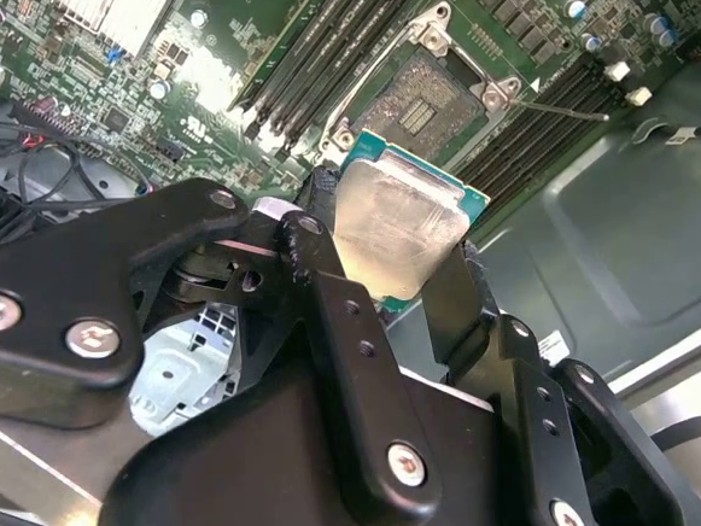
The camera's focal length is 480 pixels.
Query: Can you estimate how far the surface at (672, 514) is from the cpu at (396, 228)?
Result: approximately 93 mm
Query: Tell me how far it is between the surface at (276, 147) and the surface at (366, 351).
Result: approximately 225 mm
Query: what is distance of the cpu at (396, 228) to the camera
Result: approximately 145 mm
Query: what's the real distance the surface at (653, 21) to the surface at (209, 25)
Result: approximately 225 mm
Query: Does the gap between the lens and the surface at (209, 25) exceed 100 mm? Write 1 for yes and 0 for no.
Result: 1
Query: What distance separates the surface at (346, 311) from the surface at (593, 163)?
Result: approximately 250 mm
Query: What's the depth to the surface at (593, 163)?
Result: approximately 278 mm
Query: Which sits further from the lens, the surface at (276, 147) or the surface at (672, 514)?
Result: the surface at (276, 147)
